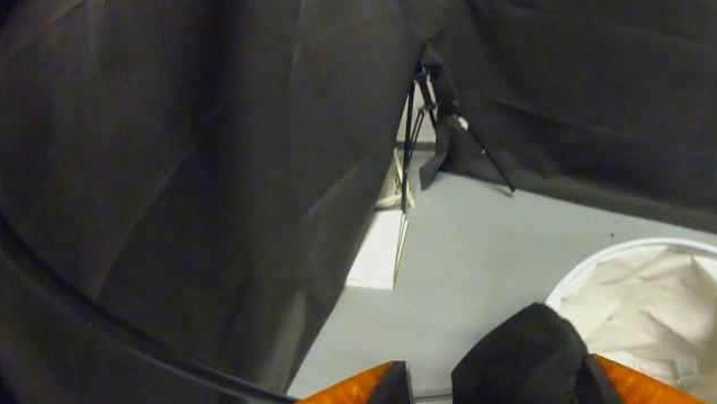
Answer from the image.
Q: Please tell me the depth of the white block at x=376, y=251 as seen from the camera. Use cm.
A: 102.1 cm
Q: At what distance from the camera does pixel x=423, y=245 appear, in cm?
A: 100.3 cm
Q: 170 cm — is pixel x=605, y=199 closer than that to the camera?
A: Yes
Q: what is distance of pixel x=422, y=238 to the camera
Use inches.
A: 40.2 in
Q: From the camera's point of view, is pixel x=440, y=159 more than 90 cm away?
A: Yes
